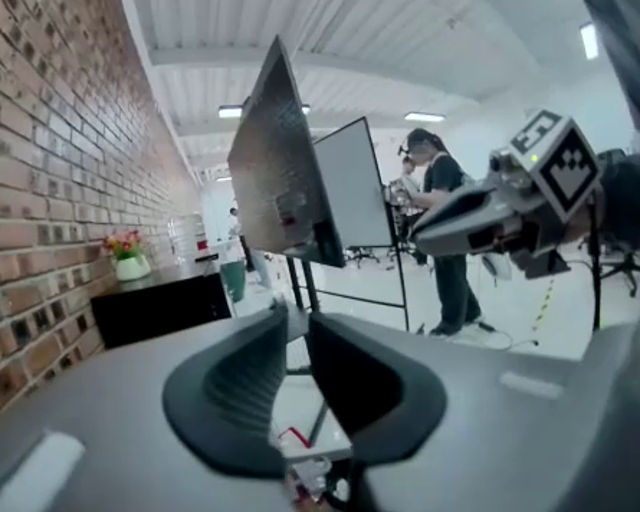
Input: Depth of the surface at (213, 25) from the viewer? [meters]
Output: 1.026 m
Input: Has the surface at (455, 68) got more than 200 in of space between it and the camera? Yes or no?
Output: no
